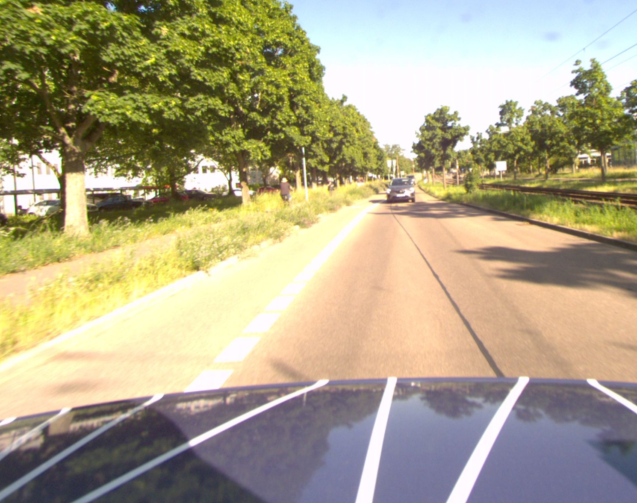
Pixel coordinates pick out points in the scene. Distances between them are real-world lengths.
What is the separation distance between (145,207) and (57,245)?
74.6ft

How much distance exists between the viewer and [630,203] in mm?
15239

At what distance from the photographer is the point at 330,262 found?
8.37 m

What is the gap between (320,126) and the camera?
21.5 m

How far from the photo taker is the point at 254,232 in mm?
10479

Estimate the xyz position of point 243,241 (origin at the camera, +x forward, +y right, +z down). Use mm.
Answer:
(9864, -1653, -291)

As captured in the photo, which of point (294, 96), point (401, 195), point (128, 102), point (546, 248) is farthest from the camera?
point (401, 195)

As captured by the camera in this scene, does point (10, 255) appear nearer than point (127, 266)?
No

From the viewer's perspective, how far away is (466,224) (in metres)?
12.5

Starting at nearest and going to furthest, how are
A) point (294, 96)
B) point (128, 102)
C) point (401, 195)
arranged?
point (128, 102)
point (294, 96)
point (401, 195)

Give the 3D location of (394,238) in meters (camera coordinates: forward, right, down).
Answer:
(10.77, 2.17, -0.35)

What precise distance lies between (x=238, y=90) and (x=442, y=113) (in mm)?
21205

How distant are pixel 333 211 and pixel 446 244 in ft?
35.4

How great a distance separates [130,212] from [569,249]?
1155 inches

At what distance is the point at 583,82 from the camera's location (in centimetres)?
2451

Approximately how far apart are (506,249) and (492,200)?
945 centimetres

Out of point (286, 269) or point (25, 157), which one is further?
point (25, 157)

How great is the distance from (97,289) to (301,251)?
14.6 ft

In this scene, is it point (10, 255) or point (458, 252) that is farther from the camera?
point (10, 255)

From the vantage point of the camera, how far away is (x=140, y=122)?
32.7 feet

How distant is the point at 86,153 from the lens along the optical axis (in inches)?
488

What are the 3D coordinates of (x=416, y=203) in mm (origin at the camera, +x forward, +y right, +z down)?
(22881, 6038, -2829)

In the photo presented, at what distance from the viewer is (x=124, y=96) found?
9.69 metres
